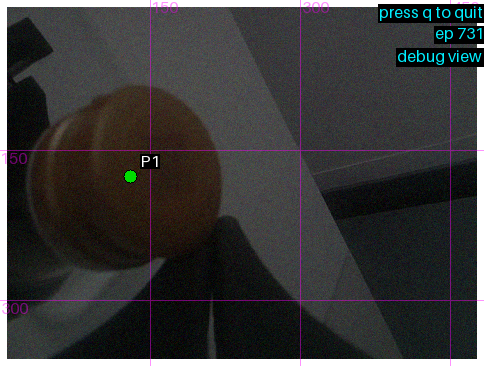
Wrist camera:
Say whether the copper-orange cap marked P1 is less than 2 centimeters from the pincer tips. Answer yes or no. no
